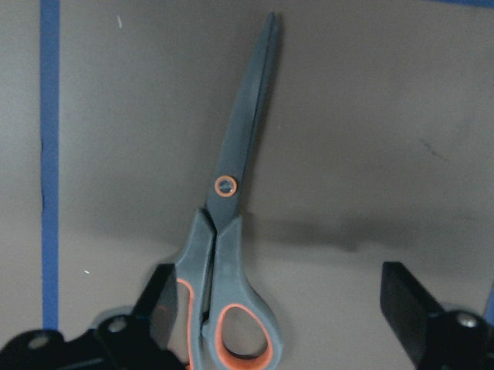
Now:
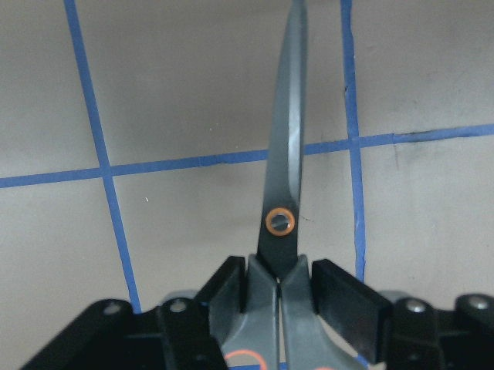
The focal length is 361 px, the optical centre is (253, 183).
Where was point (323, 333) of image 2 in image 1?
moved
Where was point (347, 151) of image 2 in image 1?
out of view
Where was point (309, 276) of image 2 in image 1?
on the gripper
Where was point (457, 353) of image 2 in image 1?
on the gripper
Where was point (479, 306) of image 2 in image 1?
on the gripper
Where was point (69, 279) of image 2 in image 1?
out of view
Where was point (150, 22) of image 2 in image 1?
out of view
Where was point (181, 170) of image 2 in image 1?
out of view
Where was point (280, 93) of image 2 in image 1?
moved
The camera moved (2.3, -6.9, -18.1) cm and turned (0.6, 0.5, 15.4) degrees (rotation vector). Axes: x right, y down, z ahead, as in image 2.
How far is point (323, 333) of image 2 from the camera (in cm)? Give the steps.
Same point in image 1: it moved, so can't triangulate
Depth ≈ 13.0 cm
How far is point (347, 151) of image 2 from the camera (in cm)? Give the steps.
Same point in image 1: out of view, so can't triangulate
Depth ≈ 33.7 cm
